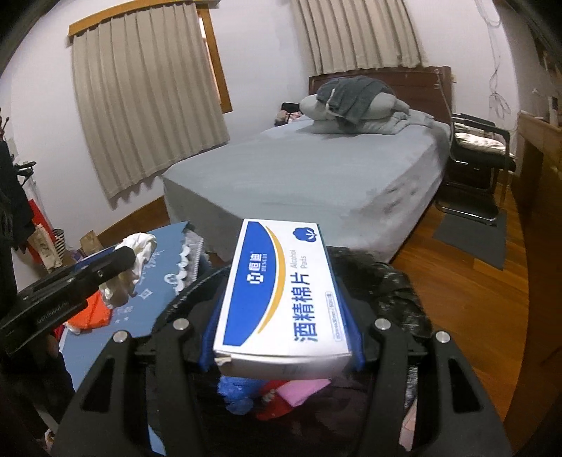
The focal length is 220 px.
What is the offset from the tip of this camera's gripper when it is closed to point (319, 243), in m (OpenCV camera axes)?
(0.022, -0.029, 0.001)

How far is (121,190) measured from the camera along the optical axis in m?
1.697

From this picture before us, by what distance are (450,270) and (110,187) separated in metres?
2.717

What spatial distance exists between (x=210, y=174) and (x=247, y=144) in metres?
0.651

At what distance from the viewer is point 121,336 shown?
60 millimetres

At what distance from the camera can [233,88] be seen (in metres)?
2.207

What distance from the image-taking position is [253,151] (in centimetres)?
134.0

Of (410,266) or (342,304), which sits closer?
(342,304)

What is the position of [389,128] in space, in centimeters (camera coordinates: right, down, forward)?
(66.9, -64.4, 112.5)

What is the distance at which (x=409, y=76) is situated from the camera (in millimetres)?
1395

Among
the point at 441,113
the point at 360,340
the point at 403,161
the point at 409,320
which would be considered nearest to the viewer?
the point at 360,340

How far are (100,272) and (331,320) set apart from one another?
6.08 inches

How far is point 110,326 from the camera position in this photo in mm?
274

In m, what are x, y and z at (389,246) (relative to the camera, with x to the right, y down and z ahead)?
(0.399, 0.058, 0.732)

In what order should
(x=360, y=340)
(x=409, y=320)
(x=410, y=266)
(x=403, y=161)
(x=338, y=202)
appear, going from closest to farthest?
(x=360, y=340), (x=409, y=320), (x=338, y=202), (x=403, y=161), (x=410, y=266)

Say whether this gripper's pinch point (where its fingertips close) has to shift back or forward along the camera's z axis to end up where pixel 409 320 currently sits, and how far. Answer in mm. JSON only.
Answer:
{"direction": "forward", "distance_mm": 46}

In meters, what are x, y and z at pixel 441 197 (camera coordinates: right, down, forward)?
(1.143, -0.244, 1.230)

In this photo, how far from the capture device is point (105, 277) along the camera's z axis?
0.117m

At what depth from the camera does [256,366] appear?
0.232 ft

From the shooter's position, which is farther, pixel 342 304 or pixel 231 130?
pixel 231 130

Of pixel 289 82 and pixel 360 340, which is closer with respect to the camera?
pixel 360 340

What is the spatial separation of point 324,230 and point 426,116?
1784mm

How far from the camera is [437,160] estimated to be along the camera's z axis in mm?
1058

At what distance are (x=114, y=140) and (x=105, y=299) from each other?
222.9cm

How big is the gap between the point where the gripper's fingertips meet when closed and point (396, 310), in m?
0.146

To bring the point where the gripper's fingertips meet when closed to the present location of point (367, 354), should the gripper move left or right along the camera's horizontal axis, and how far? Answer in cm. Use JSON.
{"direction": "right", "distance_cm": 3.0}

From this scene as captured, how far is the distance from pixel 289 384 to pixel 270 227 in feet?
0.886
